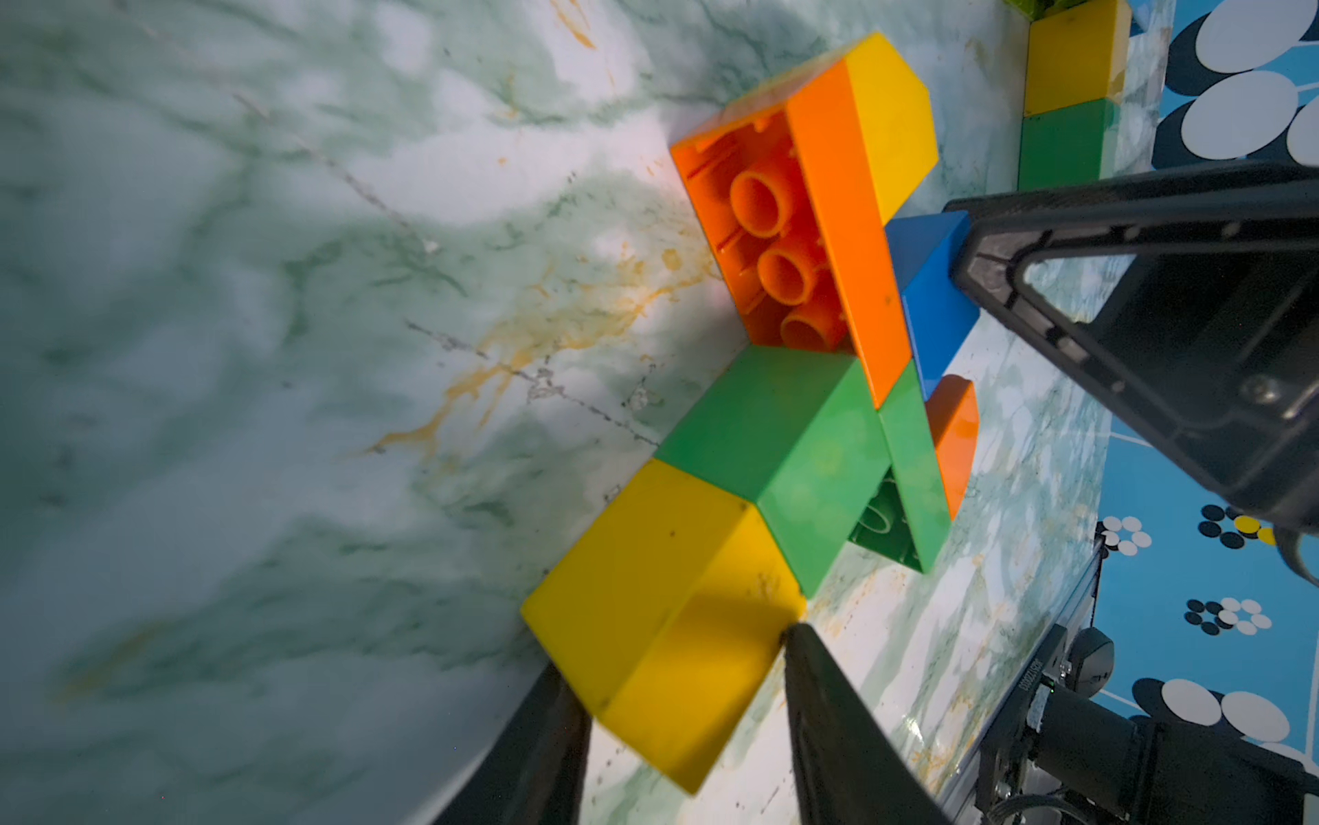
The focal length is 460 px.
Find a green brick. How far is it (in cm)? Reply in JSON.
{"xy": [780, 436], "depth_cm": 9.2}
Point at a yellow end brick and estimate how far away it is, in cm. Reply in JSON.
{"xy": [890, 95], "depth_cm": 9.8}
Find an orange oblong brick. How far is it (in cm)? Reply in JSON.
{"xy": [950, 408], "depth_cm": 13.5}
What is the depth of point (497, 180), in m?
0.078
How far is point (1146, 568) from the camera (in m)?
0.557
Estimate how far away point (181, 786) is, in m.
0.062
